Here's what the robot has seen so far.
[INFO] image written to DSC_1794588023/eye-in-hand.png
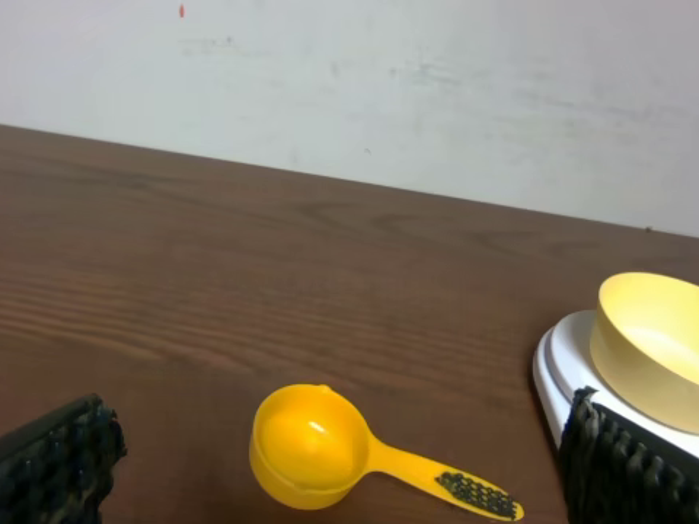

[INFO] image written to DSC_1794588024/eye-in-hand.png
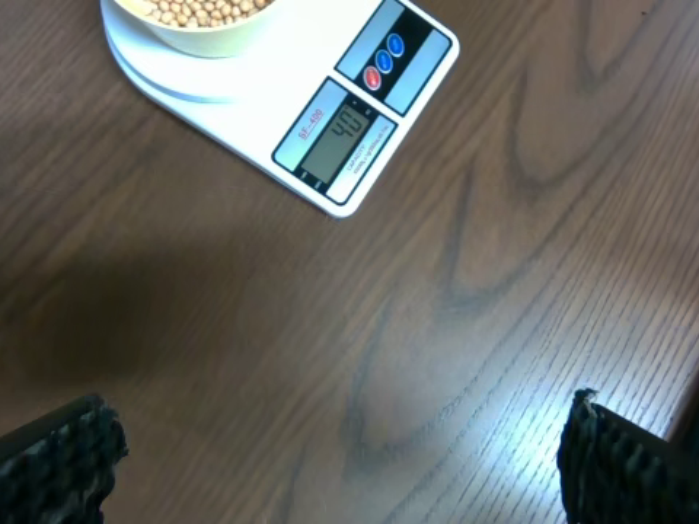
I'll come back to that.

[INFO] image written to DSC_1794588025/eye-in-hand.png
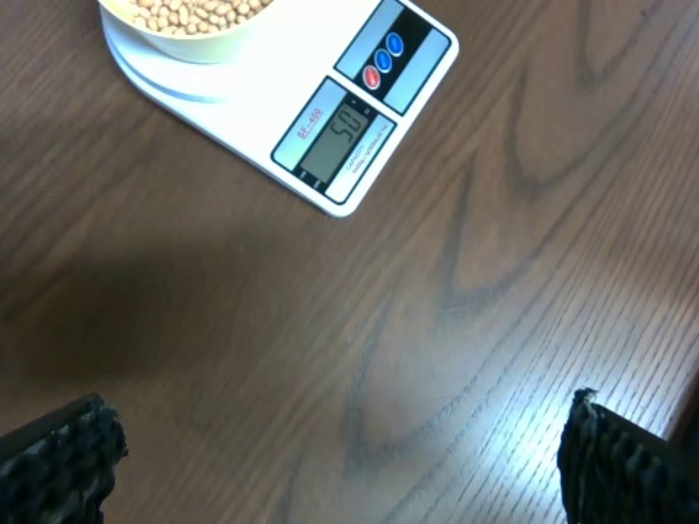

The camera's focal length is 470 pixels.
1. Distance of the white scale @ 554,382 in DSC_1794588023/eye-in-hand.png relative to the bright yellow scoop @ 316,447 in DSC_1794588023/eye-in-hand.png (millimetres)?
170 mm
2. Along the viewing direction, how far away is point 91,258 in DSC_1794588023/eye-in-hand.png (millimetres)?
391 mm
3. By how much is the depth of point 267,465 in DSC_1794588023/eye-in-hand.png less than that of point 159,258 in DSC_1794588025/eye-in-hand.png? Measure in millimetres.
72 mm
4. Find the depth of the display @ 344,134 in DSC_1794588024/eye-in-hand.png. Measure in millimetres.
302 mm
